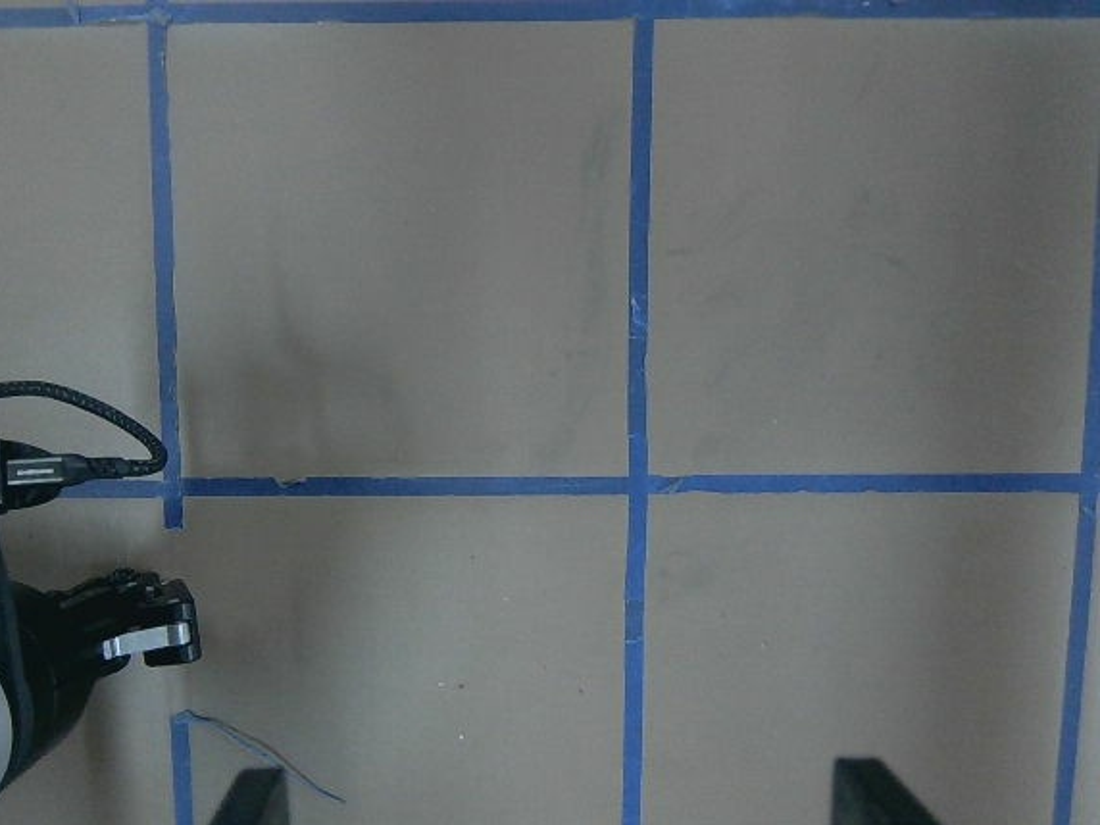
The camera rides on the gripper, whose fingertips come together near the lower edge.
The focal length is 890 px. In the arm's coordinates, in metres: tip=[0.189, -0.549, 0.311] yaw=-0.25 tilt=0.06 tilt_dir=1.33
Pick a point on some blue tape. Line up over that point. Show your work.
Blue tape: at (158, 33)
Going straight down, the gripper lands at: (517, 547)
Gap right in the image ≈ -0.172 m
Gap up in the image ≈ 0.264 m
Image right, in the arm's axes = (cos(yaw), sin(yaw)) = (cos(-0.25), sin(-0.25)) = (0.969, -0.247)
Image up, in the arm's axes = (-sin(yaw), cos(yaw)) = (0.247, 0.969)
Move = gap right × image right + gap up × image up = -0.172 × (0.969, -0.247) + 0.264 × (0.247, 0.969) = (-0.101, 0.298) m
Goal = tip + move = (0.189, -0.549) + (-0.101, 0.298) = (0.088, -0.251) m
Length of the move = √((-0.101)² + 0.298²) = 0.315 m
Lined up before the move (within 0.02 m)? 0.315 ≥ 0.02, so no
